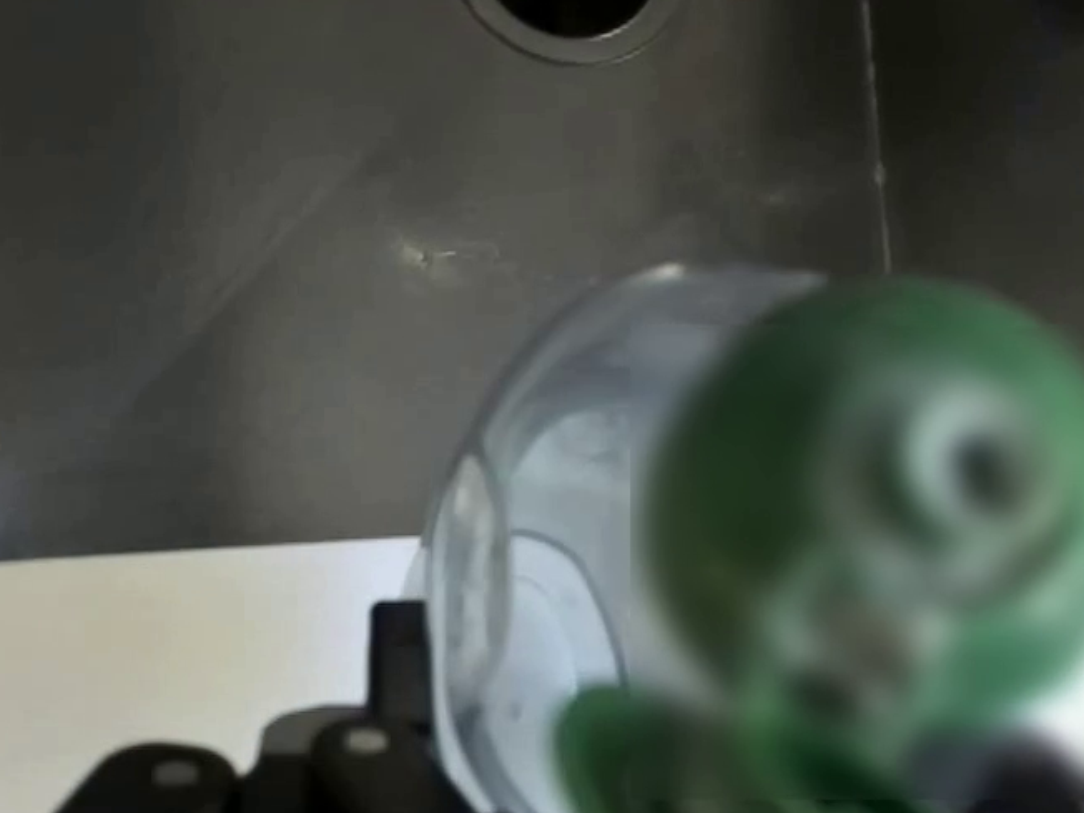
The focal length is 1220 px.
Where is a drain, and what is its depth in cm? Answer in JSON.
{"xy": [572, 7], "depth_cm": 55.7}
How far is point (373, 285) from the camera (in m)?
0.530
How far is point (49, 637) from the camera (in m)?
0.333
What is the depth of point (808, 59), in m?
0.567
